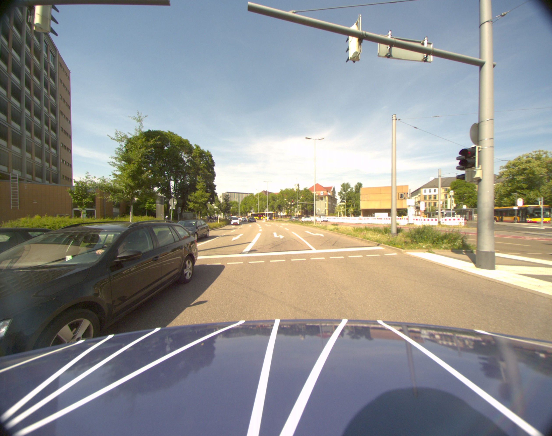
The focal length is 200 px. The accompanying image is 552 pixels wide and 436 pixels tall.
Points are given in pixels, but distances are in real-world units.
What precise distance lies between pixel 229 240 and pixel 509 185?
91.5m

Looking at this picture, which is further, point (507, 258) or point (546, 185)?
point (546, 185)

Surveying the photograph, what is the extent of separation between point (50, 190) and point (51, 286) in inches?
1216

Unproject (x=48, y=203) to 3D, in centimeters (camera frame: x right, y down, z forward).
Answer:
(-2546, -157, 2261)

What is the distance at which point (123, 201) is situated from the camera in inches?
440

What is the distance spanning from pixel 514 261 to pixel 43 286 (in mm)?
11517

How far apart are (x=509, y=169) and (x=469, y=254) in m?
85.2

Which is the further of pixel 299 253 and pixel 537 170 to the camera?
pixel 537 170

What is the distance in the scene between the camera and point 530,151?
60.1 metres

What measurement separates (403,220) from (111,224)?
3376cm

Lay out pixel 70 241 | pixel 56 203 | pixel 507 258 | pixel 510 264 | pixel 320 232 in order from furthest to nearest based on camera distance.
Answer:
pixel 56 203 → pixel 320 232 → pixel 507 258 → pixel 510 264 → pixel 70 241

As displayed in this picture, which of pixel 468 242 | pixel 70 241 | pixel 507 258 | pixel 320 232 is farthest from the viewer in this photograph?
pixel 320 232

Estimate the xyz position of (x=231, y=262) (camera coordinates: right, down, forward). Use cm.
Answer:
(-157, 162, 715)

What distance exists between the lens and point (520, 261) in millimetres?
6697

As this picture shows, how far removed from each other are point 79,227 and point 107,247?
21.8 meters

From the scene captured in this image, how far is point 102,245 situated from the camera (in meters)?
2.93

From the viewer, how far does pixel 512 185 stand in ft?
205

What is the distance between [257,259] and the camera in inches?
299

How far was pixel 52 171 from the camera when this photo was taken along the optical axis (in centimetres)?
4139

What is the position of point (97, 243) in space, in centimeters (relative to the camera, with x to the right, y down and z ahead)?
(-257, 37, 291)

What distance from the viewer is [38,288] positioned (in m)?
2.17

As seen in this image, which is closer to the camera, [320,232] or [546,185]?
[320,232]

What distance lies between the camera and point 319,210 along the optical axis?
25.2 meters
